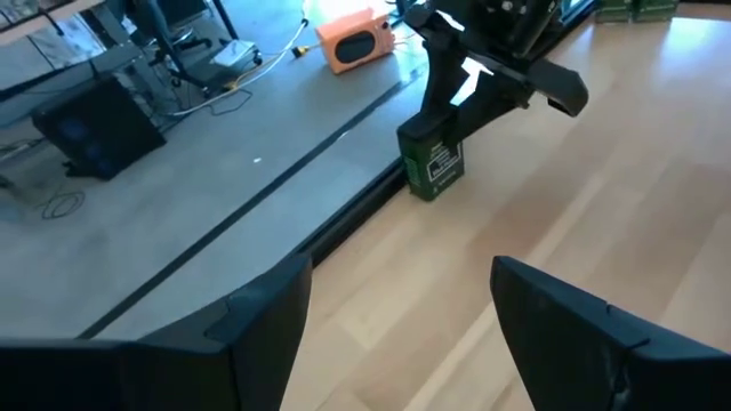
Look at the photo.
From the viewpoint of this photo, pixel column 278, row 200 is 1.8 m away.
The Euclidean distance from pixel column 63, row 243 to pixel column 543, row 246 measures 2.5 m.
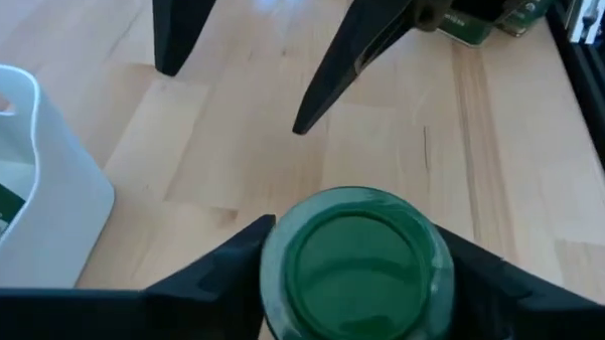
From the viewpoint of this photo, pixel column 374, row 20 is 0.1 m away.
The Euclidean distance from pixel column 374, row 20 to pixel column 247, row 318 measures 0.1 m.
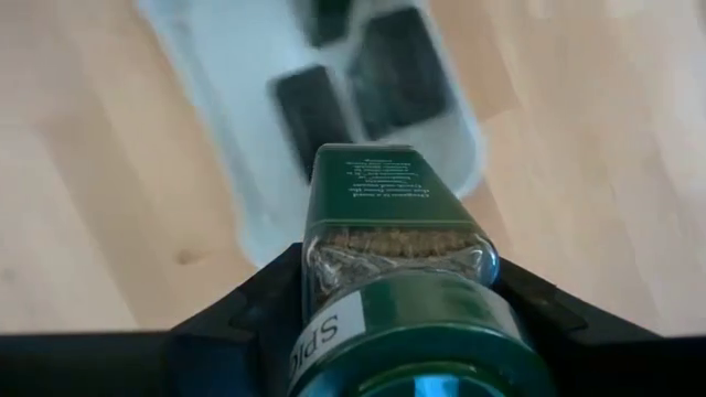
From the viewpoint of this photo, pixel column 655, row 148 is 0.3 m away.
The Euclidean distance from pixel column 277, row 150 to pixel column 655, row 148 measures 0.3 m.
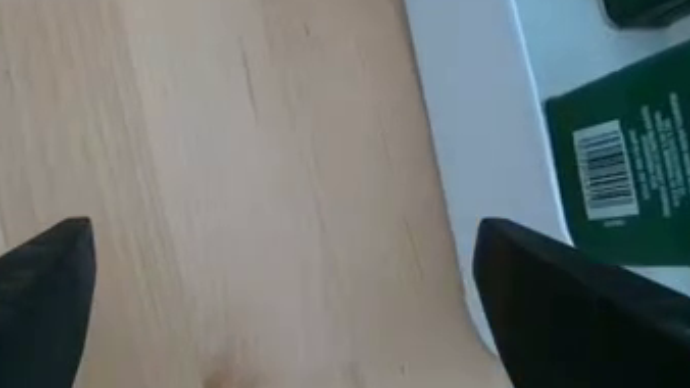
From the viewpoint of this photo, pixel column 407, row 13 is 0.2 m away.
